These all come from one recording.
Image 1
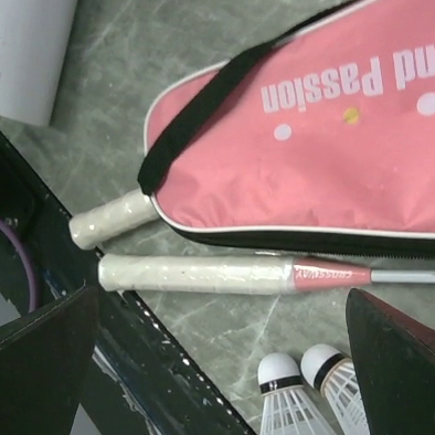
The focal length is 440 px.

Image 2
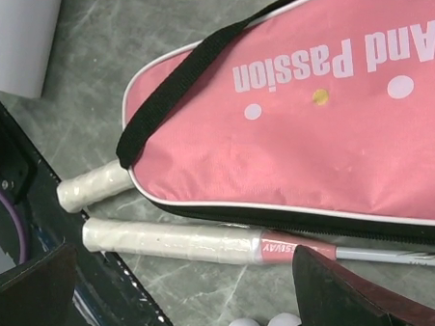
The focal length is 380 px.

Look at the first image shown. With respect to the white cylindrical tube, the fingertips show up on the right side of the frame.
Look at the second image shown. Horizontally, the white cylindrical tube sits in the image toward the left.
